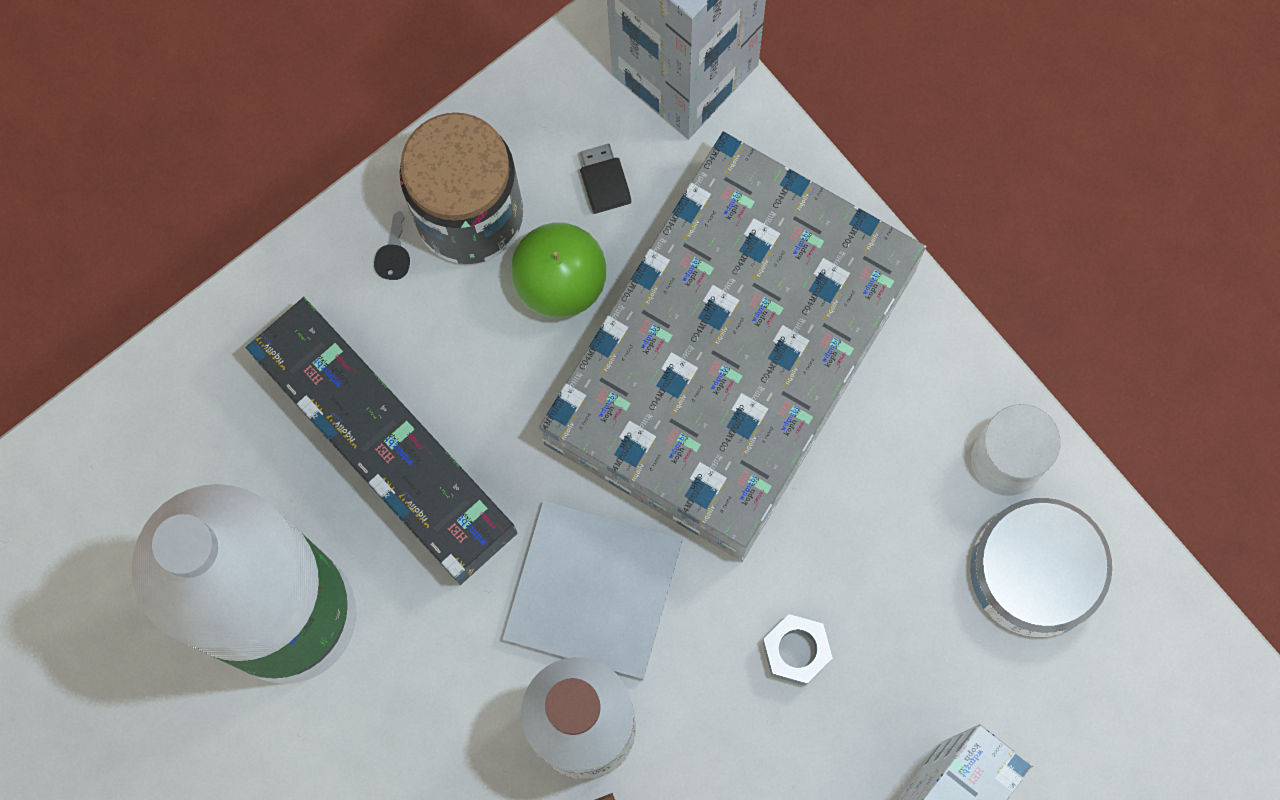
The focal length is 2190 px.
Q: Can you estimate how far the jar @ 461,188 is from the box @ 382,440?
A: 0.17 meters.
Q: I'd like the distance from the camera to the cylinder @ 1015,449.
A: 1.35 meters.
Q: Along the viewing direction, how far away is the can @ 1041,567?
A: 1.36 meters.
